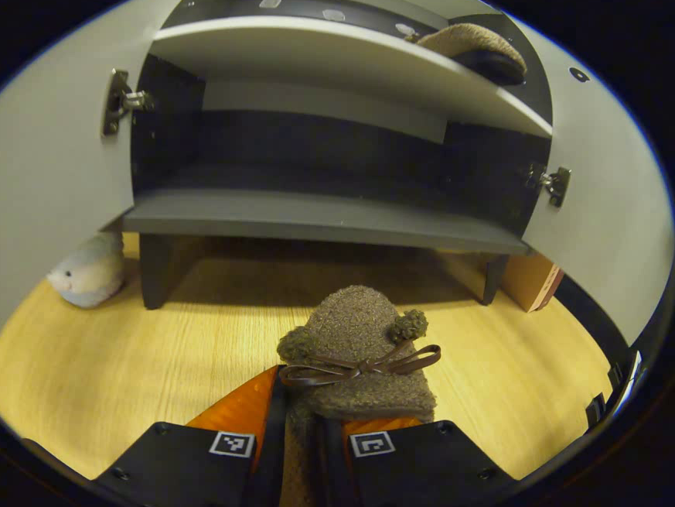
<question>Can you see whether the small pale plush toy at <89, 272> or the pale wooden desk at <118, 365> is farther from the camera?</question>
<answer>The small pale plush toy.</answer>
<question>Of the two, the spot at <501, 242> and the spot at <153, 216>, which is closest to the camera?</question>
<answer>The spot at <153, 216>.</answer>
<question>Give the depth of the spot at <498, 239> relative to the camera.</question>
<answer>27.8 centimeters.</answer>
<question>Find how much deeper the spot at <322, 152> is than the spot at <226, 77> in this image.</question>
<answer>15.4 centimeters.</answer>
